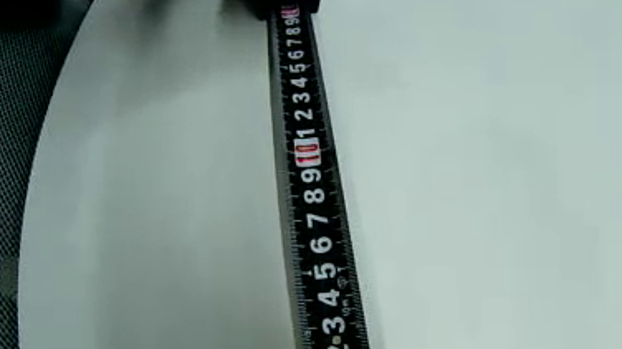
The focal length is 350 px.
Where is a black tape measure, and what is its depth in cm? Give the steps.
Location: (323, 280)
Opposite edges: (284, 213), (342, 203)
Apparent span = sqrt((342 - 284)^2 + (213 - 203)^2) = 59 px
Real span: about 2.1 cm
Depth = focal length * real span / apparent span = 350 * 2.1 / 59 = 12.5 cm
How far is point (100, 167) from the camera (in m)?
0.153
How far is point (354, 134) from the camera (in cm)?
15.3
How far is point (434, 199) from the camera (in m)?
0.144
